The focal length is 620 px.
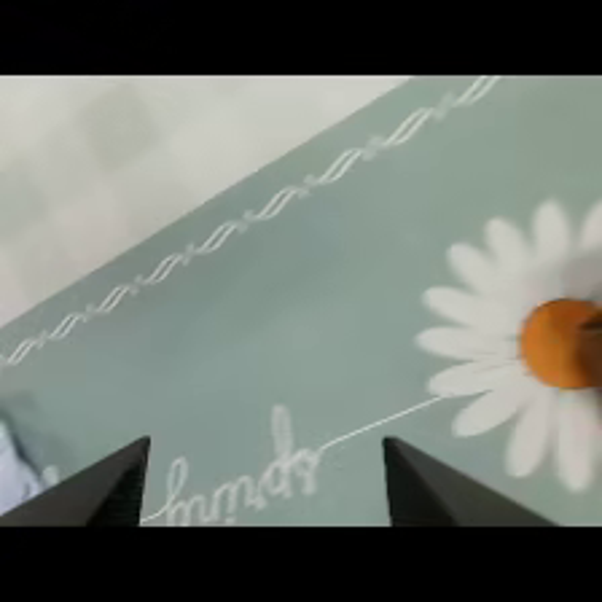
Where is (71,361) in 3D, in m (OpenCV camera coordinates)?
(-0.110, 0.016, 0.358)

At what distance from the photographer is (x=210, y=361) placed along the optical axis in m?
0.329

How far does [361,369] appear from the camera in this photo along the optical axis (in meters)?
0.303

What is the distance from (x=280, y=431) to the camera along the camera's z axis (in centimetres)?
31.8

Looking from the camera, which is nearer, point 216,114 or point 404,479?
point 404,479

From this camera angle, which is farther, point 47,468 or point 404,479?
point 47,468

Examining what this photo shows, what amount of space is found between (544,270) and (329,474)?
0.457ft

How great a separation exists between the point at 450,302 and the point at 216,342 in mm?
121

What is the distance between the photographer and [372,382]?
30.1 cm

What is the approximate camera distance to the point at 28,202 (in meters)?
0.360

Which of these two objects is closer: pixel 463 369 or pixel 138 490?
pixel 138 490

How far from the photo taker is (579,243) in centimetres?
26.8

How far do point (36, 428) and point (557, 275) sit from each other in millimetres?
294

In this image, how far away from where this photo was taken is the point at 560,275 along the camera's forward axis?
0.889ft

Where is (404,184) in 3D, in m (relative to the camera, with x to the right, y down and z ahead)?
(0.068, -0.071, 0.292)

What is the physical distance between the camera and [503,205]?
0.913 feet

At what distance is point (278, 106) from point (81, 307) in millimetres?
155

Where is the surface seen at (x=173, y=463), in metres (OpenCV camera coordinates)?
(-0.049, 0.071, 0.340)

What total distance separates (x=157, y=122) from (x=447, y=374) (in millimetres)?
201

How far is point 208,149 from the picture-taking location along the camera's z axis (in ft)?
1.061

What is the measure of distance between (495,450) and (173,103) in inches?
9.40
